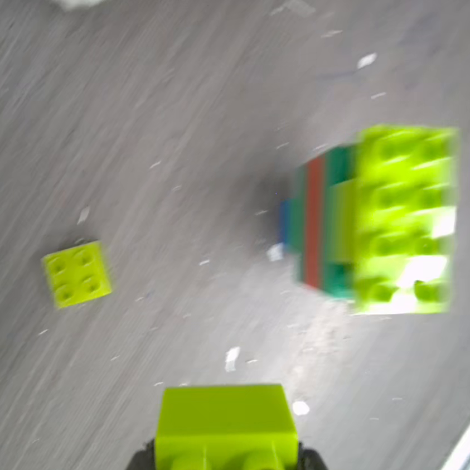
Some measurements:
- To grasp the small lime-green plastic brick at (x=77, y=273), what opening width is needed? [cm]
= 3.5
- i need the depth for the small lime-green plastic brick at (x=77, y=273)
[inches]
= 9.0
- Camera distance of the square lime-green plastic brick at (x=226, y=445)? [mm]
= 76
